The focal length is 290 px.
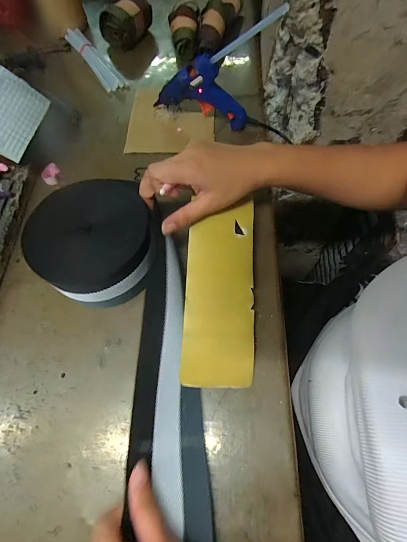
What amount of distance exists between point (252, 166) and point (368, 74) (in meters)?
0.203

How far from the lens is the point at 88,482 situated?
0.275 meters

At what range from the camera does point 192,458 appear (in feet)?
0.887

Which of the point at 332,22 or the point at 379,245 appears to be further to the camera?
the point at 379,245

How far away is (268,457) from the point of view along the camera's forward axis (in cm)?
27.9

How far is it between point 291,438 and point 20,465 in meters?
0.264

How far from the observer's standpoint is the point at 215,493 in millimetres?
270

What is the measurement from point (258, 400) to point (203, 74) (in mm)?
408

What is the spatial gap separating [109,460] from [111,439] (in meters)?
0.017

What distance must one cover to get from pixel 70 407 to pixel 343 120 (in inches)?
19.78

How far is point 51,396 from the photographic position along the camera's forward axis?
30.8 centimetres

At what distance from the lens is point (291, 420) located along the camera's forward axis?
29.2cm

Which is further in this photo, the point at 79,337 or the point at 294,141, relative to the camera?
the point at 294,141

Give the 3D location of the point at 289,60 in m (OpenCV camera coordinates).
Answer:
(0.114, -0.278, 0.390)

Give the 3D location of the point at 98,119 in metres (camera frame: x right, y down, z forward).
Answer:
(-0.169, -0.243, 0.471)

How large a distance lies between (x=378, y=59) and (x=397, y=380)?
0.357 meters

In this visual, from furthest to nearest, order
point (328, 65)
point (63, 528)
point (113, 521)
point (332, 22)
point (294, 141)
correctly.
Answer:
point (294, 141) → point (328, 65) → point (332, 22) → point (63, 528) → point (113, 521)

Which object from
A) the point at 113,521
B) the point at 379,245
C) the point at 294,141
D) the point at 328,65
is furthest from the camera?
the point at 379,245

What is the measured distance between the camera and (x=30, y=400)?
0.308m

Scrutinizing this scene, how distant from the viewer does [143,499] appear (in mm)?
226

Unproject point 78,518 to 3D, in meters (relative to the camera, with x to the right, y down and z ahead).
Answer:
(-0.114, 0.225, 0.267)

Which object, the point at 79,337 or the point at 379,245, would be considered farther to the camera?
the point at 379,245

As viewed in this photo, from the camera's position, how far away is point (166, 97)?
0.433m
